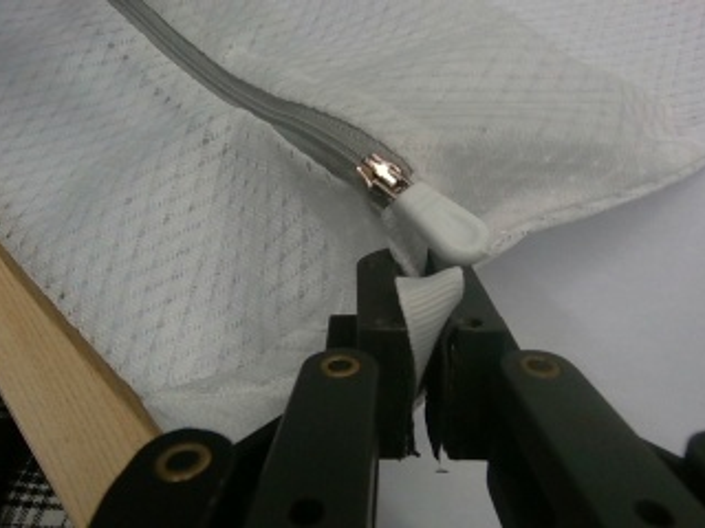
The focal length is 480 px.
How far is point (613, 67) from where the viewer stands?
7.41 inches

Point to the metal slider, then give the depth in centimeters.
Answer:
[384, 174], 9.4 centimeters

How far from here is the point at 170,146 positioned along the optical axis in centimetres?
16.0

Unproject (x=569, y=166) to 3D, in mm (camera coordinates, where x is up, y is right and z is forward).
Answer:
(26, 59, 127)

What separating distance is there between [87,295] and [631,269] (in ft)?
0.54

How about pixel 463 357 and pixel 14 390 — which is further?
pixel 14 390

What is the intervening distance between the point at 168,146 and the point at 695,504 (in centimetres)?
16.2

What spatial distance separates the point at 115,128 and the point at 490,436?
0.525 feet

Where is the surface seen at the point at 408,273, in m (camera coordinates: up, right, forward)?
(-0.002, 0.011, 0.094)

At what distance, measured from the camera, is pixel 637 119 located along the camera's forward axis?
144mm

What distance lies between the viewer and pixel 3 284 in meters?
0.16

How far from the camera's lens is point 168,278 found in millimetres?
129

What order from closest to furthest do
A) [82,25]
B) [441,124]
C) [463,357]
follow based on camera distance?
[463,357]
[441,124]
[82,25]

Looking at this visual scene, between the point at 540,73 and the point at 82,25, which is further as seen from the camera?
the point at 82,25

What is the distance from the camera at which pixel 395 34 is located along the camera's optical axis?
176 millimetres

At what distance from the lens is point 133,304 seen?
0.13m

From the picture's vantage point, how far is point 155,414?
0.11m

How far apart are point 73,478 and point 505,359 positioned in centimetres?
13.0
